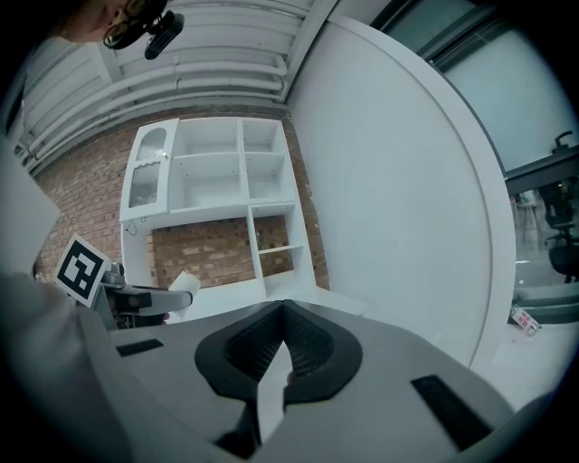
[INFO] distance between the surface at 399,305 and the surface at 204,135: 1600 mm
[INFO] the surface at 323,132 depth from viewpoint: 887 mm
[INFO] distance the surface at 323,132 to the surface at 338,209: 604 mm
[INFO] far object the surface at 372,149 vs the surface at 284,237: the surface at 284,237
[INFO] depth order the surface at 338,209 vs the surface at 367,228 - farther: the surface at 338,209
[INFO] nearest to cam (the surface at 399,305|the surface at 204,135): the surface at 399,305
